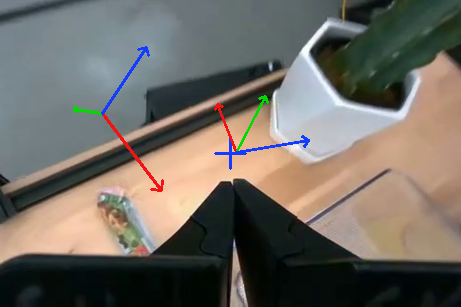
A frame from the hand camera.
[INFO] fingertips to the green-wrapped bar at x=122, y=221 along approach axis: 20 cm.
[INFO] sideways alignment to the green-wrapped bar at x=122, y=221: Left by 9 cm.
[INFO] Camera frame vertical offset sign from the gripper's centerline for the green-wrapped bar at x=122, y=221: Down.
